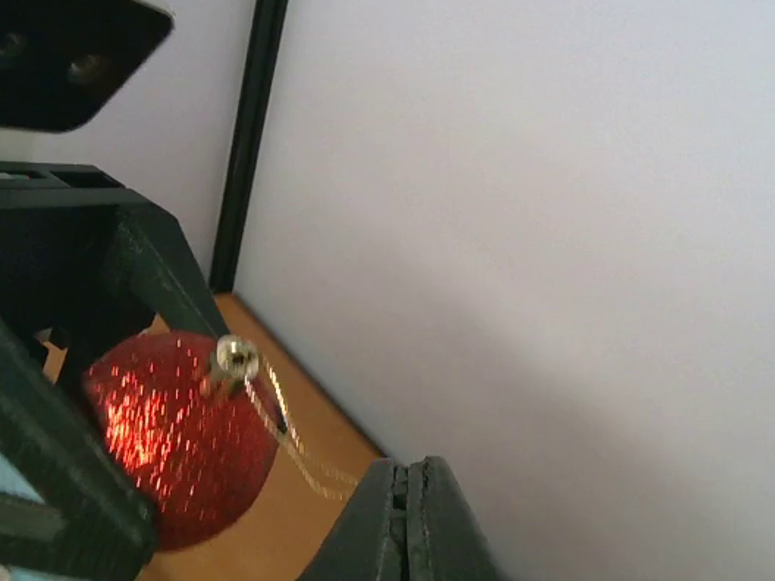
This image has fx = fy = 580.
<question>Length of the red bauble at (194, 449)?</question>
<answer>Around 2 in</answer>
